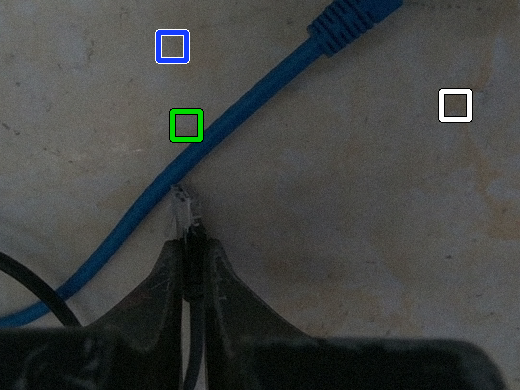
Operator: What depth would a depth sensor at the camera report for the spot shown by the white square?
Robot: 0.138 m
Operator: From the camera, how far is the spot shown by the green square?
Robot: 0.131 m
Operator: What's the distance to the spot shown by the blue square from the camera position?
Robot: 0.121 m
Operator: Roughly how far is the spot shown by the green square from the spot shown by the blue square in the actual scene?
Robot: 0.024 m
